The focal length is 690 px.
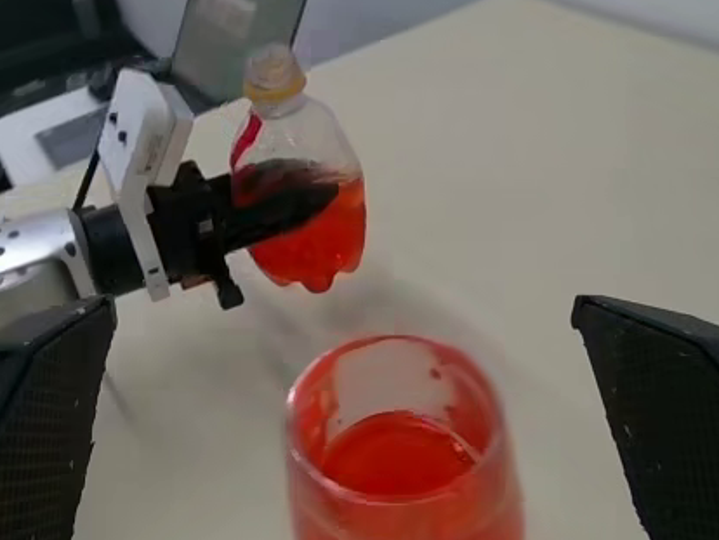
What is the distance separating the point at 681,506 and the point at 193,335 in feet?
1.315

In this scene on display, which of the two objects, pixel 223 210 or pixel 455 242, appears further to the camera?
pixel 455 242

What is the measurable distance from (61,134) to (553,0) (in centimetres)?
70.4

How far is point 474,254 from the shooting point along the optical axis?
500 mm

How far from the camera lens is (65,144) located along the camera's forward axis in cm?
96.9

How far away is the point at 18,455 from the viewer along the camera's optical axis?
0.218 ft

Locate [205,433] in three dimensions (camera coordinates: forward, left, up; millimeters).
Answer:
(396, 90, -95)

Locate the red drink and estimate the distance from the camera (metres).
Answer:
(403, 516), 0.192 metres

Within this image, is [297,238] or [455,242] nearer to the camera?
[297,238]

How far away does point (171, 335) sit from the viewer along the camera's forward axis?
1.504 feet

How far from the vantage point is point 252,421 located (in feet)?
1.314

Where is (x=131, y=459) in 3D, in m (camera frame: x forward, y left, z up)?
(0.386, 0.131, -0.109)

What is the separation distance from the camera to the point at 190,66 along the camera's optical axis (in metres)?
1.070

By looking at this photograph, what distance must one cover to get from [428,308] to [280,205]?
139 mm

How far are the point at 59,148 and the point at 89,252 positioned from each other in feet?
2.409

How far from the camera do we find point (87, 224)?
322mm

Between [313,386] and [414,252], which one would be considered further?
[414,252]

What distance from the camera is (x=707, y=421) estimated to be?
7.9 centimetres
